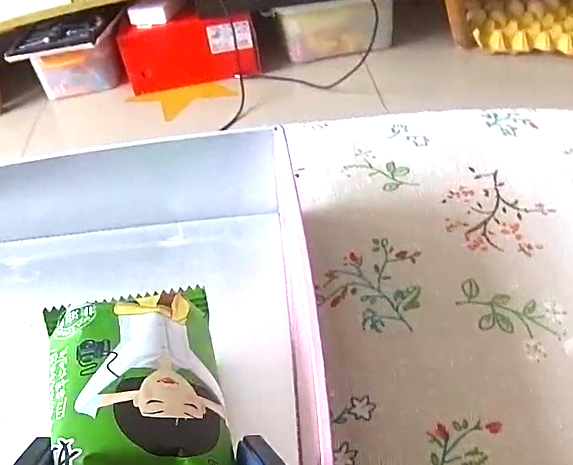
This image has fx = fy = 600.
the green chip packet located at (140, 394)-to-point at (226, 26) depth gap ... 826 mm
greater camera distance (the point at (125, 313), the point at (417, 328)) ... The point at (417, 328)
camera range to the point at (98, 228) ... 263 mm
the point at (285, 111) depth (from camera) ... 927 mm
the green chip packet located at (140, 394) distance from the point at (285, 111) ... 833 mm
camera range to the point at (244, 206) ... 262 mm
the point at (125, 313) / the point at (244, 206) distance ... 123 mm
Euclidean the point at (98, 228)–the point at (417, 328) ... 144 mm
